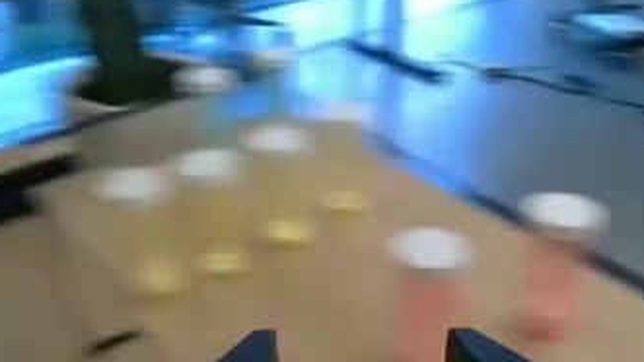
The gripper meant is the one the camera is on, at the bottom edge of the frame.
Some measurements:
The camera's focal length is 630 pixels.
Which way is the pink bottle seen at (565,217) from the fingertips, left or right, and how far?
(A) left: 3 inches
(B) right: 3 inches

(B)

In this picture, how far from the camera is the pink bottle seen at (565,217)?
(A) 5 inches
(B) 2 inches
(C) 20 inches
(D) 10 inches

(D)

